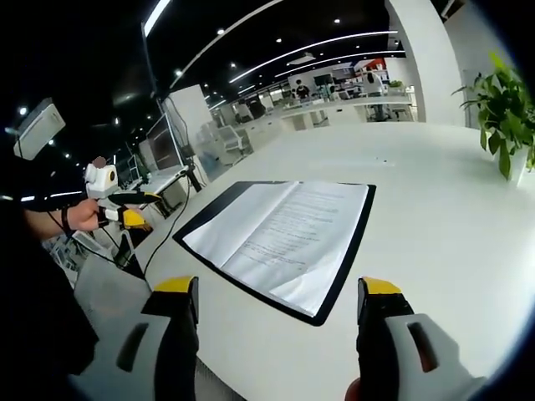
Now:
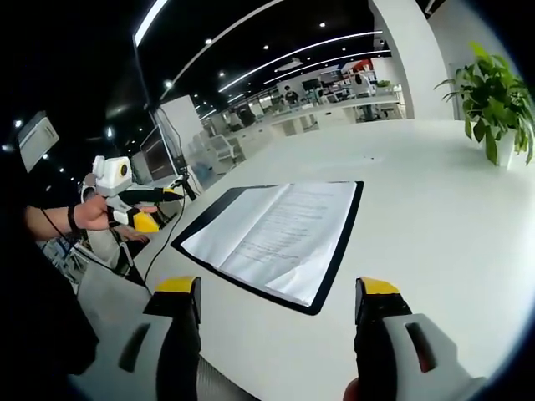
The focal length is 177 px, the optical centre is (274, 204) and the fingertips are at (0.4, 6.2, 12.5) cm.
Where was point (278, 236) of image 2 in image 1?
[284, 238]
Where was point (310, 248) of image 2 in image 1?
[318, 254]
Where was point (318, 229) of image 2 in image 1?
[327, 233]
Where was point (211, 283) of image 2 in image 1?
[213, 282]
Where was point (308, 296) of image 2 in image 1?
[313, 307]
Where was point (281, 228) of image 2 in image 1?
[288, 229]
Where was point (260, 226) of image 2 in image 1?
[266, 226]
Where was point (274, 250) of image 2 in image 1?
[280, 253]
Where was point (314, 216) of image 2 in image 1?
[324, 219]
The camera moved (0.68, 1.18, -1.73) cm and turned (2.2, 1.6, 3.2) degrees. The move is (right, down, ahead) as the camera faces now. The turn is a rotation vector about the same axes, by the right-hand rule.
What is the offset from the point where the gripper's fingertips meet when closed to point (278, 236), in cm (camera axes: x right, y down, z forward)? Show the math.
In image 1: (284, 238)
Lens distortion: small
Corrected for the turn = (284, 238) rotated by (-2.2, -1.6, -3.2) degrees = (281, 245)
Parallax in y = 245 − 236 = 9 px, too small to triangulate
Estimated depth ≈ 32.3 cm
Right of the camera ≈ 0.9 cm
Down from the camera ≈ 6.0 cm
From the fingertips = (right, down, depth) − fingertips = (0.9, 6.0, 32.3) − (0.4, 6.2, 12.5) = (0.5, -0.2, 19.8) cm
Between the fingers? no
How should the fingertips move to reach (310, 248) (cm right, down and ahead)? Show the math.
In image 1: (318, 254)
Lens distortion: small
Corrected for the turn = (318, 254) rotated by (-2.2, -1.6, -3.2) degrees = (316, 259)
Parallax in y = 259 − 248 = 11 px
Pixels from centre = 259 − 204 = 55 px
Depth = (focal length × move down − pixels from centre × move ahead) / parallax = (177 × 1.18 − 55 × (-1.73)) / 11 = (208.86 − (-95.15)) / 11 = 304.01 / 11 = 27.6 cm
Right of the camera ≈ 5.9 cm
Down from the camera ≈ 7.2 cm
From the fingertips = (right, down, depth) − fingertips = (5.9, 7.2, 27.6) − (0.4, 6.2, 12.5) = (5.5, 1.0, 15.1) cm
Between the fingers? no
